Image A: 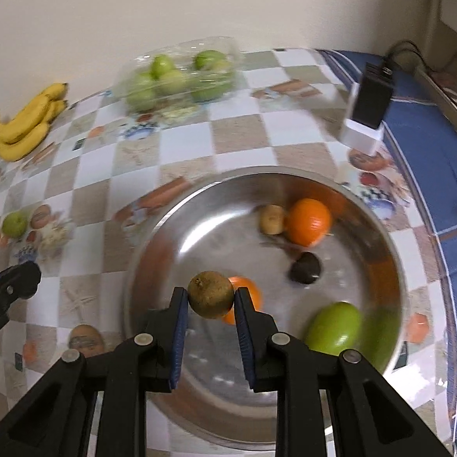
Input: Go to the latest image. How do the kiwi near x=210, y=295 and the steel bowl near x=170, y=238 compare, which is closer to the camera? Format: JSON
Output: {"estimate": "kiwi"}
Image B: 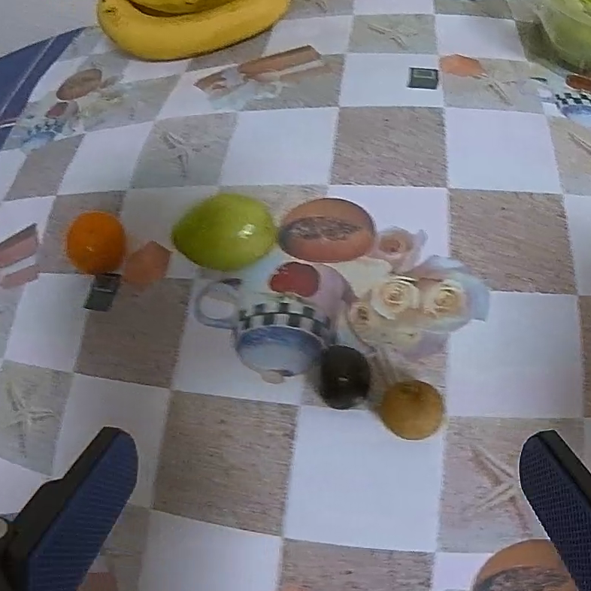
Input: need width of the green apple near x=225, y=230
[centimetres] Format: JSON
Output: {"estimate_cm": 4.9}
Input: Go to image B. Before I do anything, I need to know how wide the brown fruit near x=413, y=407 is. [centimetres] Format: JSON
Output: {"estimate_cm": 2.8}
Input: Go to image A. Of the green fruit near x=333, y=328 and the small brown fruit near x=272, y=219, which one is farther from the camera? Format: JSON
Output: {"estimate": "small brown fruit"}
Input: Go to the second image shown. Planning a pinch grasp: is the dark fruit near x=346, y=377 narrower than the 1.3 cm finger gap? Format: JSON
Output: {"estimate": false}
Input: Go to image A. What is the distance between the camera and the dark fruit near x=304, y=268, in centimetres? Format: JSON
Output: {"estimate_cm": 18.0}
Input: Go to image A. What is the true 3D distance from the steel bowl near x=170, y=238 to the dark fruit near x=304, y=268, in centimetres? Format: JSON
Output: {"estimate_cm": 12.0}
